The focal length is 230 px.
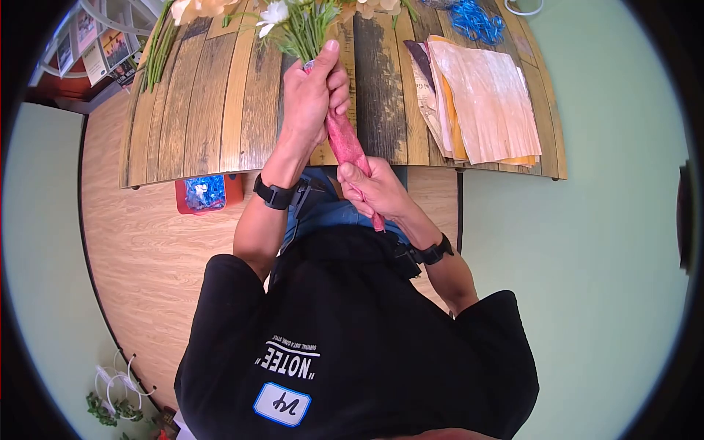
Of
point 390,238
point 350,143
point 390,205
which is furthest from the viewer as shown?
point 390,238

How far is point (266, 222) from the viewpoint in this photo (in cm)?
30.6

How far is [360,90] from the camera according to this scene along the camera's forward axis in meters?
0.357

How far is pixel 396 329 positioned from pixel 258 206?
241 mm

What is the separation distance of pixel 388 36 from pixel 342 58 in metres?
0.117

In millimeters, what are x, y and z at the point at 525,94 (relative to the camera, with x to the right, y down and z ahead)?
(434, -303, 369)

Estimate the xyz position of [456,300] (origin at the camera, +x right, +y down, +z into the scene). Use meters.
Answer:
(0.202, 0.158, 0.374)

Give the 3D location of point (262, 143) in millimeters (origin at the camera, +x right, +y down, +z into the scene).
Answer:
(-148, -126, 351)

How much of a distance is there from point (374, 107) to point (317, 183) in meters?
0.175

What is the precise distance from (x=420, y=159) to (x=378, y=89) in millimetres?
150

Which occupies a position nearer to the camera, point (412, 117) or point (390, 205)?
point (390, 205)

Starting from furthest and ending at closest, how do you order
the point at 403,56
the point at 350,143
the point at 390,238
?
1. the point at 390,238
2. the point at 403,56
3. the point at 350,143

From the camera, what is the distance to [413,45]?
344mm

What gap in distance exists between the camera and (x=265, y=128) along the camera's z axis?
34.8 centimetres

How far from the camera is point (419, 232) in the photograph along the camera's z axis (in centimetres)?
35.4

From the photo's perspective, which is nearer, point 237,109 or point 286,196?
point 286,196

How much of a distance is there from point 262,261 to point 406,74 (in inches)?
16.74

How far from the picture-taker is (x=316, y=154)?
36.2cm

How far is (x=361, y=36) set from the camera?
34.3cm

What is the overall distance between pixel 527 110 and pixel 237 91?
0.638 metres

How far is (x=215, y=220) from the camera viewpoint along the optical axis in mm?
1048

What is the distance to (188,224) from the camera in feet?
3.406

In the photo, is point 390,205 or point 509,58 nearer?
point 390,205
